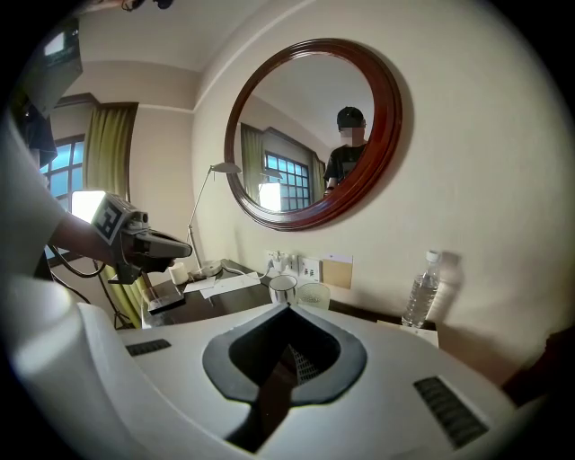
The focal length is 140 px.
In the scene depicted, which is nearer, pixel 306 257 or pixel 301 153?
pixel 301 153

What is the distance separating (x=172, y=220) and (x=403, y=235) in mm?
1579

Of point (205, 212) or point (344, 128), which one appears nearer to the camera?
point (344, 128)

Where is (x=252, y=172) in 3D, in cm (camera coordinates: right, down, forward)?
(-17.3, -27.4, 57.7)

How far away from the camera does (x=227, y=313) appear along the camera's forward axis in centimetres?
40.3

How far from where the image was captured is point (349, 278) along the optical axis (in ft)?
1.30

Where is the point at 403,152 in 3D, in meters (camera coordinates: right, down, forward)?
(0.276, -0.195, 0.241)

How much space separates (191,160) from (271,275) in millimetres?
1384

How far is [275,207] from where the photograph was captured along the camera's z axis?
0.52 meters

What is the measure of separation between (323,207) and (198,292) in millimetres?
628

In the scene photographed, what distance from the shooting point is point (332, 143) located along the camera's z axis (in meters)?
0.34

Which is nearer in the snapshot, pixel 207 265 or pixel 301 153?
pixel 301 153

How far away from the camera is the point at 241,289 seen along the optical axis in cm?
54.3

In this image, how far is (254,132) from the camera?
524 millimetres

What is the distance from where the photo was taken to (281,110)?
41.3 cm

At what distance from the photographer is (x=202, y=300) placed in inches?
18.19

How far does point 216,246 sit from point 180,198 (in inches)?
25.61
